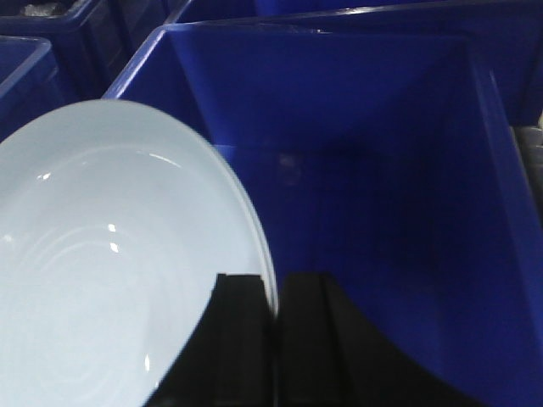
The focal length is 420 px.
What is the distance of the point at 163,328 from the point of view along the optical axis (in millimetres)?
145

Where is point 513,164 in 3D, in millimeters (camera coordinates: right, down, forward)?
(177, -18, 308)

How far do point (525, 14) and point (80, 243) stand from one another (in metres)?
0.47

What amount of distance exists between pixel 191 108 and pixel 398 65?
253mm

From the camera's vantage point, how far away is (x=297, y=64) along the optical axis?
0.49 metres

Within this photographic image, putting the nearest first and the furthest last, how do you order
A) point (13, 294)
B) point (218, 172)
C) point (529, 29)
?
point (218, 172)
point (13, 294)
point (529, 29)

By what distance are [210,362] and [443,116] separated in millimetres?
468

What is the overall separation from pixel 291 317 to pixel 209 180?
2.42 inches

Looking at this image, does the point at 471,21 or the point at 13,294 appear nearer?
the point at 13,294

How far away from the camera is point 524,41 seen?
0.45 m

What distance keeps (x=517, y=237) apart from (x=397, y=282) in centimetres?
17.5

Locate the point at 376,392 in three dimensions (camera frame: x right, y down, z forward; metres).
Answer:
(0.016, 0.031, 0.065)

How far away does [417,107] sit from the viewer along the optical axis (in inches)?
19.30

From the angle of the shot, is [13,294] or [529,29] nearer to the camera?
[13,294]

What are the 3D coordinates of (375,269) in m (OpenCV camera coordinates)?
(0.109, 0.084, 0.439)

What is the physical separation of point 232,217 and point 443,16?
1.350ft

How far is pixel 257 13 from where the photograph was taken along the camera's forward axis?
0.77m

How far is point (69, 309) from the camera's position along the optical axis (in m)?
0.15

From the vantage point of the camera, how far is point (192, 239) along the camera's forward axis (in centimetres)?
14.4

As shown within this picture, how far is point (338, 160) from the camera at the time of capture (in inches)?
21.83

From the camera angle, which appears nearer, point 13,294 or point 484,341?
point 13,294

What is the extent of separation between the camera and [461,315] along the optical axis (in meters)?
0.35

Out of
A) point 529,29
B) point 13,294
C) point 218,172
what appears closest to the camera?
point 218,172
